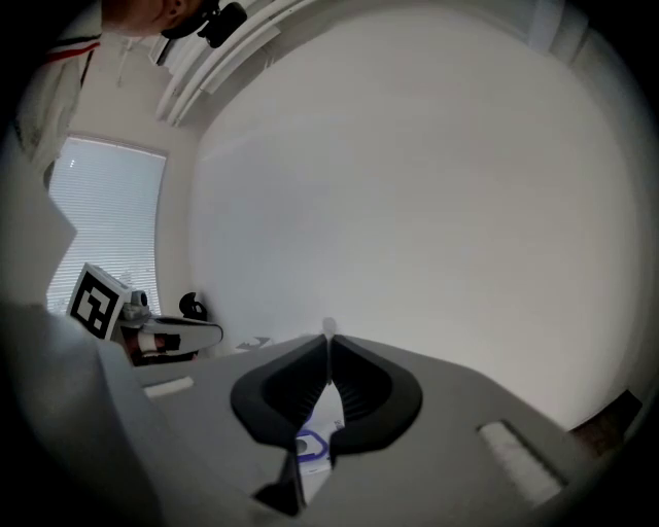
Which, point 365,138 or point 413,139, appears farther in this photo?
point 365,138

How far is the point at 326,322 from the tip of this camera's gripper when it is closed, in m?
0.401

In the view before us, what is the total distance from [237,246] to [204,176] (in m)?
0.822

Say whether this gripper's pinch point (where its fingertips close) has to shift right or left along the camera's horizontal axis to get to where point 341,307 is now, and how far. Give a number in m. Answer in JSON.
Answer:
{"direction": "right", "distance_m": 0.035}

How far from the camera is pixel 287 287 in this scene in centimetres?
54.4

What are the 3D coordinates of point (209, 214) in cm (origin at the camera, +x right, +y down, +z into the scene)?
(-79.2, -29.6, 83.1)

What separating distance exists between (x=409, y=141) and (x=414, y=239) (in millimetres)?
279

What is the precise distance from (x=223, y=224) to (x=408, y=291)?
2.987 ft

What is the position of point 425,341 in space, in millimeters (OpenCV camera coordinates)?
(249, 216, 349)

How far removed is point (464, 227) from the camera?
302 mm

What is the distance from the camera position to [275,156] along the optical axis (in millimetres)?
560

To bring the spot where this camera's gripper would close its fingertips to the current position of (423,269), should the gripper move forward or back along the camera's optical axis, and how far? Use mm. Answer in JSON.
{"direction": "forward", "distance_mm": 246}

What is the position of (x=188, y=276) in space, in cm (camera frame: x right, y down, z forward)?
(-119.4, 13.5, 102.2)

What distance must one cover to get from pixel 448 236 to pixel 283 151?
0.649 meters

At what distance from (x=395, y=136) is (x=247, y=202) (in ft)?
2.111

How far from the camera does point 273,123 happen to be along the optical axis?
22.51 inches

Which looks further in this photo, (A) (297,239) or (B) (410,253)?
(A) (297,239)

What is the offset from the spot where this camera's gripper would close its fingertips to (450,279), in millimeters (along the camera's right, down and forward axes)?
(295, -6, 217)

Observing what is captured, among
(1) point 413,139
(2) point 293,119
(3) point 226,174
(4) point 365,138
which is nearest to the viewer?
(1) point 413,139

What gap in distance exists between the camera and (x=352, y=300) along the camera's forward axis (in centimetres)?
43.8

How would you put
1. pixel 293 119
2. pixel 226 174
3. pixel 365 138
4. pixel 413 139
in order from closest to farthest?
pixel 413 139 < pixel 365 138 < pixel 293 119 < pixel 226 174

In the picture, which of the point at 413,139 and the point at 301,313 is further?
the point at 301,313

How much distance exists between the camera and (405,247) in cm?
37.0

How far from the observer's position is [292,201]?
0.522 m

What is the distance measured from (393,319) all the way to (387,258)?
6.51 inches

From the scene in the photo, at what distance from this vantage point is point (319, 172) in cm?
47.1

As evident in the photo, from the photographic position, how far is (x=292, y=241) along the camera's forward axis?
526 mm
